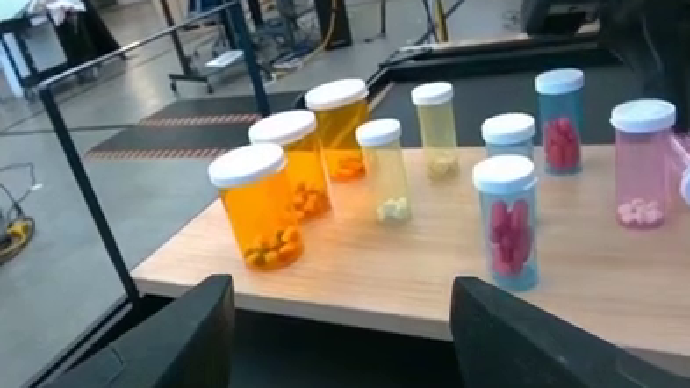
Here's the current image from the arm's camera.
Say whether the point at 167,106 is located less than 280 inches from the camera that shot this. Answer: yep
For this image, determine the depth of the point at 353,183. I need it in inches. Spell it out. Answer: seventeen inches
The point at 360,369 is how far from the camera, in inches? Spell it out. Answer: twelve inches
